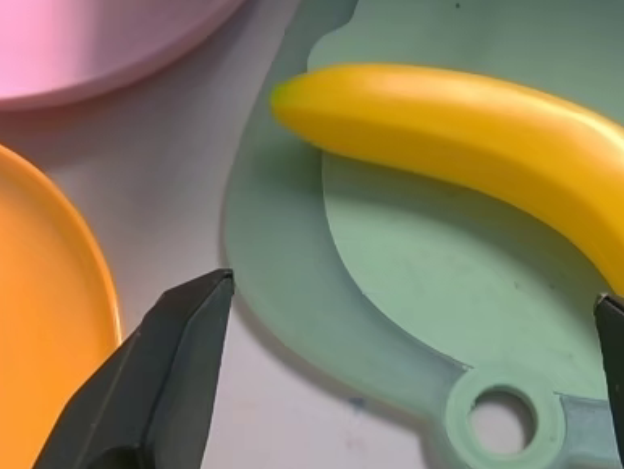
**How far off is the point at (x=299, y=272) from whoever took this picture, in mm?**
Along the camera's viewing axis, the point at (x=299, y=272) is 221 mm out.

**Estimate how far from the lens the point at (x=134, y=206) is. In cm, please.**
From where the picture was taken, the point at (x=134, y=206) is about 24.4 cm away.

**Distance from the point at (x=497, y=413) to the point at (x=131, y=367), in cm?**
Going straight from the point at (x=131, y=367) to the point at (x=497, y=413) covers 13.7 cm.

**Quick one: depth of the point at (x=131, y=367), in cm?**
Relative to the camera, the point at (x=131, y=367) sits at a depth of 9.2 cm.

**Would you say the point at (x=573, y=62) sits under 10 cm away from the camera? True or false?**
False.

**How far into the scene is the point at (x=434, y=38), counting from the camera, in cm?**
The distance from the camera to the point at (x=434, y=38) is 25.2 cm.

